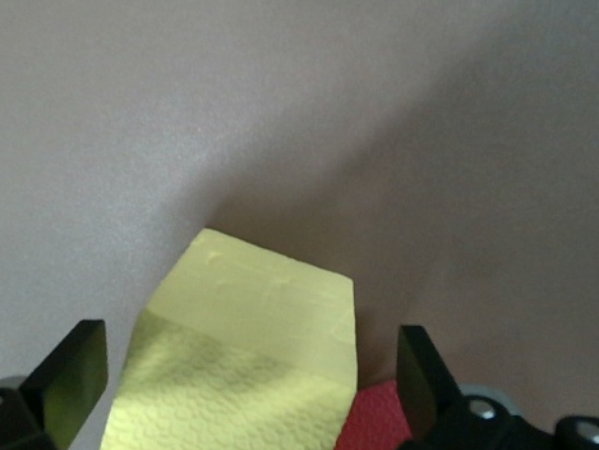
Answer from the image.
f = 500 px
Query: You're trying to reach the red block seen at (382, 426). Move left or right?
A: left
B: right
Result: B
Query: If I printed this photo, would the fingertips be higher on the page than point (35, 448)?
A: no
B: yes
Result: B
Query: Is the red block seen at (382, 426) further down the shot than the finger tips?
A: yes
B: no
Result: A
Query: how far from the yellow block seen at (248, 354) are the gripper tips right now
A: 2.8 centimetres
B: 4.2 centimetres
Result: B
